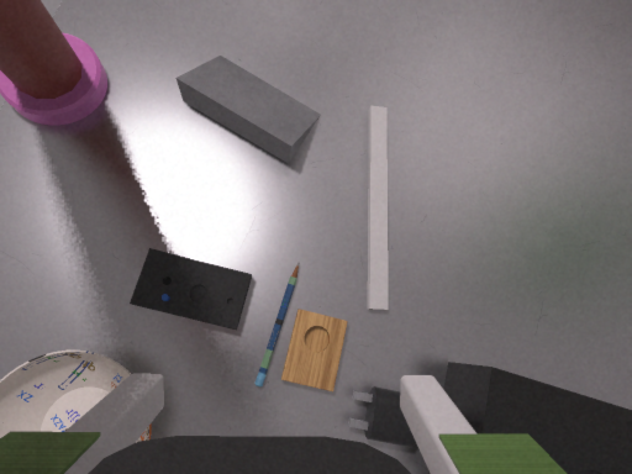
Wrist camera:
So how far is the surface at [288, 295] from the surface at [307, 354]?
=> 0.054 m.
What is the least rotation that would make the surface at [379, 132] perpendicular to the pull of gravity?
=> 0°.
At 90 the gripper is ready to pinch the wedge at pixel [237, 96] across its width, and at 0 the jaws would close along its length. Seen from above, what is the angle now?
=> 29°.
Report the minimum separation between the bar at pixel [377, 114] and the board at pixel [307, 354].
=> 0.024 m.
